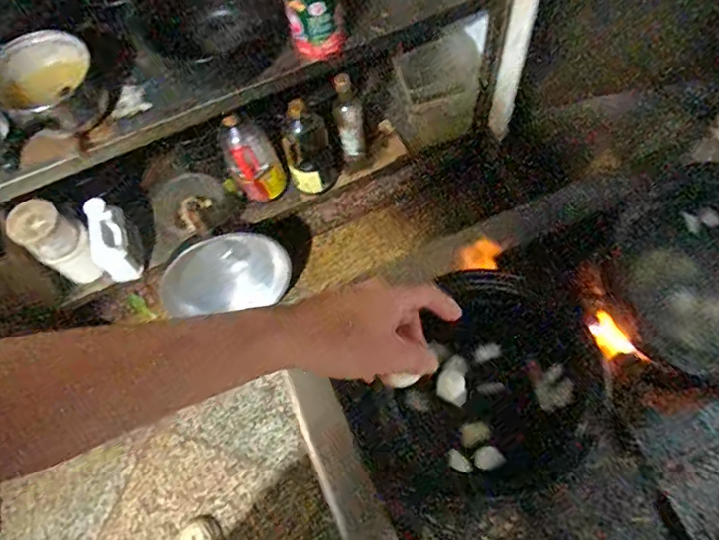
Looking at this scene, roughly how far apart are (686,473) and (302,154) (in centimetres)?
100.8

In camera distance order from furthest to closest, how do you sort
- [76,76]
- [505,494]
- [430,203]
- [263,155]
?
[430,203], [263,155], [76,76], [505,494]

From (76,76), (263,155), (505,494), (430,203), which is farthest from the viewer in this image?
(430,203)

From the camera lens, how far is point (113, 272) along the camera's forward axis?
52.58 inches

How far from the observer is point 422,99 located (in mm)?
1345

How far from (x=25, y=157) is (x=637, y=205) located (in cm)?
96.2

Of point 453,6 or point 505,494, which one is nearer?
point 505,494

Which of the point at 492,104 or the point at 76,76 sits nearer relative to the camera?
the point at 76,76

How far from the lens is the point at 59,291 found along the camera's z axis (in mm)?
1309

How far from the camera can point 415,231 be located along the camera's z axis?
5.198 feet

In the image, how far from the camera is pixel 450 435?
608mm

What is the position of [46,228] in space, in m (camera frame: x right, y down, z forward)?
(-0.652, -0.085, 1.216)

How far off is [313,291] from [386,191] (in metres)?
0.352

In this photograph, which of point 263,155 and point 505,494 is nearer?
point 505,494

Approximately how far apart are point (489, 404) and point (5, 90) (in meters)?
1.003

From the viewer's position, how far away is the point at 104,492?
4.618 ft

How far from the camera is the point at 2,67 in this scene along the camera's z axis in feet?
3.337

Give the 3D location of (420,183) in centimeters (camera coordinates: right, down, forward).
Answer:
(16.9, -23.6, 155.3)

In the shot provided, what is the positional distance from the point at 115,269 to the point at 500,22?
101.3cm

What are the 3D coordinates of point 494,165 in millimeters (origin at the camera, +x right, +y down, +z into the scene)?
(351, -271, 1469)

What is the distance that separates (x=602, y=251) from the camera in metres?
0.678

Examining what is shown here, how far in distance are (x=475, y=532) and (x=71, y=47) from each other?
3.356ft

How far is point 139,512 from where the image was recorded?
4.539ft
